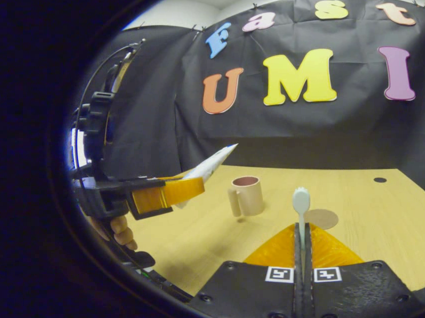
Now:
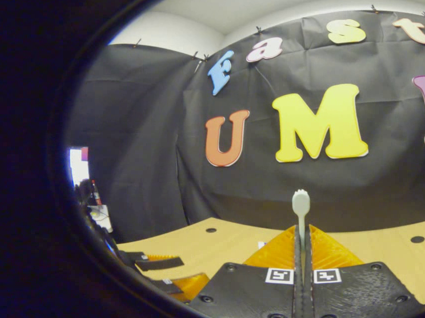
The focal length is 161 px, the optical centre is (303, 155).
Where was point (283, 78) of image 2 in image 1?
[273, 44]
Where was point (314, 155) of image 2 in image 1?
[294, 99]
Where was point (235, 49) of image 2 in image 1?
[232, 21]
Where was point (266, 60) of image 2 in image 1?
[260, 30]
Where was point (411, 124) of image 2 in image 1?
[373, 80]
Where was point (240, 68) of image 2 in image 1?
[236, 36]
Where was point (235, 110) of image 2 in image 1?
[231, 68]
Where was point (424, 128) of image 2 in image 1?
[385, 84]
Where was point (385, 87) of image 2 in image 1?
[356, 52]
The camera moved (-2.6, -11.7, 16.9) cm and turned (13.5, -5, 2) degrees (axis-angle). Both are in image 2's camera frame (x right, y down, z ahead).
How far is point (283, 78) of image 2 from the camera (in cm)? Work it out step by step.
Same point in image 1: (273, 44)
Lens distortion: too large to triangulate
Estimated depth ≈ 67.6 cm
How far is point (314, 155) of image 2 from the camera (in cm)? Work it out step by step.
Same point in image 1: (294, 99)
Lens distortion: too large to triangulate
Estimated depth ≈ 59.2 cm
